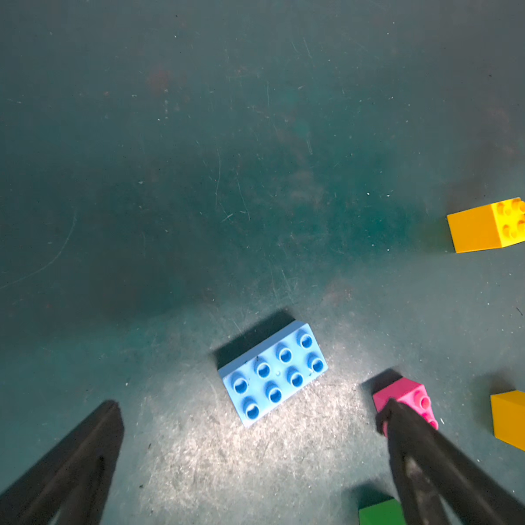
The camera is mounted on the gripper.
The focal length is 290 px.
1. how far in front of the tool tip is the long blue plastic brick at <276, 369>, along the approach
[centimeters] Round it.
About 7 centimeters
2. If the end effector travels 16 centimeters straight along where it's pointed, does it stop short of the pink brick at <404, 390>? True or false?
False
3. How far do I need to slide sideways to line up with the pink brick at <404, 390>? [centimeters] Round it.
11 centimeters to the right
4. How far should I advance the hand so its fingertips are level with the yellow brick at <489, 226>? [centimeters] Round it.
About 14 centimeters
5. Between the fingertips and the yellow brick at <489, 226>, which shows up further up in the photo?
The yellow brick at <489, 226>
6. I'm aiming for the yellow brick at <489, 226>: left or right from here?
Right
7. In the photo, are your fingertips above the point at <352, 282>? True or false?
False
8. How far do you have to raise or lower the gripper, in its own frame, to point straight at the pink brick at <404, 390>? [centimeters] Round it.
8 centimeters down
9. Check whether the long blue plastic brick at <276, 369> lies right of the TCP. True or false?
True
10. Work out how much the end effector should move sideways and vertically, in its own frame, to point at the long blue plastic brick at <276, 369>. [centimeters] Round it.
1 centimeter to the right / 5 centimeters down
